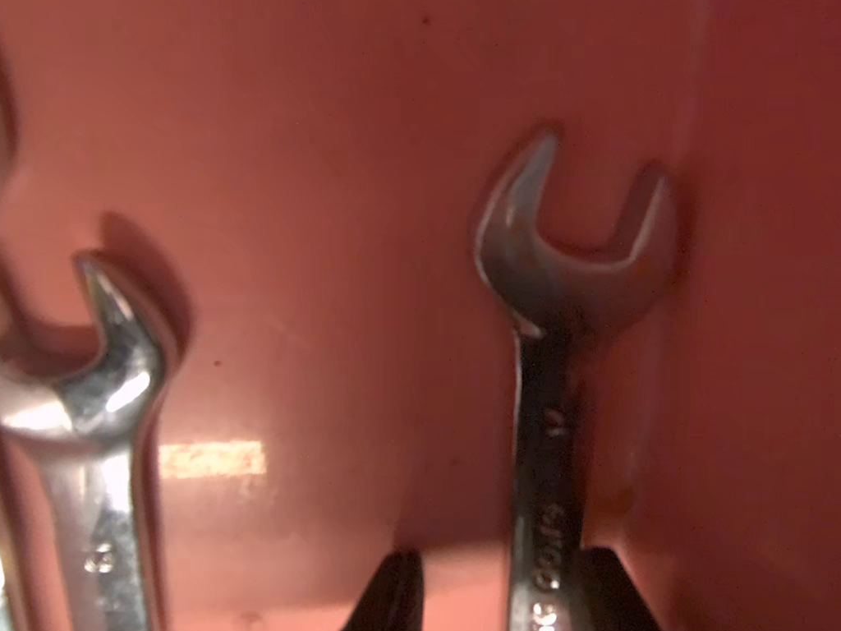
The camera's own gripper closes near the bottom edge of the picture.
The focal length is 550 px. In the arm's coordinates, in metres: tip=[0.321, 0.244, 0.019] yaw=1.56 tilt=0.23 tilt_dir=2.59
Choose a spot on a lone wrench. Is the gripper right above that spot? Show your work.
Lone wrench: pixel (535, 456)
Where the gripper would land: (502, 606)
Offset right in the picture: about 0.005 m
Offset up in the picture: about 0.027 m
Picture right, in the arm's axes = (cos(yaw), sin(yaw)) = (cos(1.56), sin(1.56)) = (0.011, 1.000)
Picture up, in the arm's axes = (-sin(yaw), cos(yaw)) = (-1.000, 0.011)
Move = offset right * picture right + offset up * picture up = 0.005 * (0.011, 1.000) + 0.027 * (-1.000, 0.011) = (-0.027, 0.005) m
Goal = tip + move = (0.321, 0.244) + (-0.027, 0.005) = (0.294, 0.249) m
Distance to move = sqrt((-0.027)^2 + 0.005^2) = 0.027 m
Lined up (within 0.02 m)? 0.027 >= 0.02, so no
